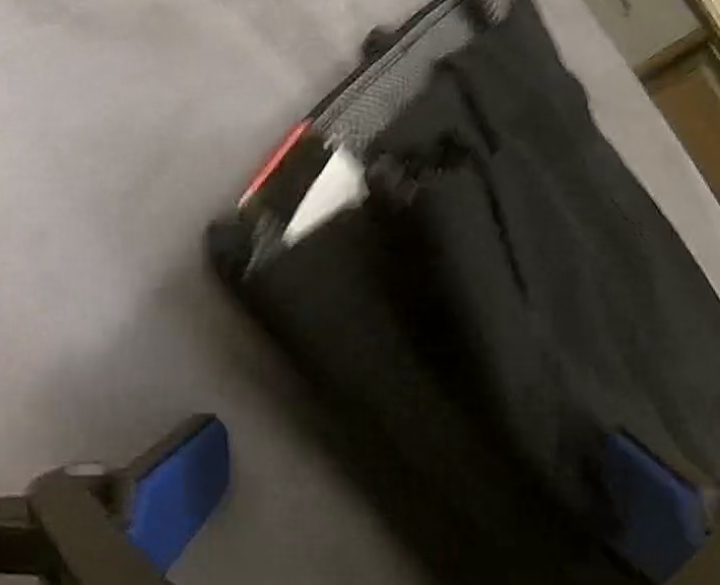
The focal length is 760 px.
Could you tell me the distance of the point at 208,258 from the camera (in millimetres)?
186

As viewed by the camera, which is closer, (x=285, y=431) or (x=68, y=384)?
(x=68, y=384)

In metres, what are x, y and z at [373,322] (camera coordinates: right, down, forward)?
(0.003, 0.007, 0.182)

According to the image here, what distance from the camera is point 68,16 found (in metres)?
0.18

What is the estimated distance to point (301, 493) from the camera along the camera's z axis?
0.578ft

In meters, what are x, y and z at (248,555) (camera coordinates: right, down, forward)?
(-0.025, 0.058, 0.159)

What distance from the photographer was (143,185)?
0.18m

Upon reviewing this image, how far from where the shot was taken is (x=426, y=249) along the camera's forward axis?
186mm

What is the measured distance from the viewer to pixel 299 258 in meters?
0.18

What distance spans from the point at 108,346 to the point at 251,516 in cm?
4.9

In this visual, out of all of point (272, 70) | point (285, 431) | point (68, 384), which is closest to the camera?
point (68, 384)

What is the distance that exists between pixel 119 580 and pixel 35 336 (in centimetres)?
8.5

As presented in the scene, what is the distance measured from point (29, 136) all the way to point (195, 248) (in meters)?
0.05

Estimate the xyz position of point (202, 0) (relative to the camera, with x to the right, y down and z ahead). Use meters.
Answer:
(-0.052, -0.093, 0.226)

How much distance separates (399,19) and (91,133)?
180 mm

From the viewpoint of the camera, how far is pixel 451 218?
188 mm

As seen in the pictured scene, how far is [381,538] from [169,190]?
0.10m

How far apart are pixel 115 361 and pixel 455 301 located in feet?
0.27

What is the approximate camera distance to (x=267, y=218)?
0.19 metres

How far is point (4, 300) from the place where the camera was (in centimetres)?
14.3

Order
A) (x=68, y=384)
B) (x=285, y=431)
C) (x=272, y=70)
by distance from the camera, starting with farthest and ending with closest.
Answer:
1. (x=272, y=70)
2. (x=285, y=431)
3. (x=68, y=384)
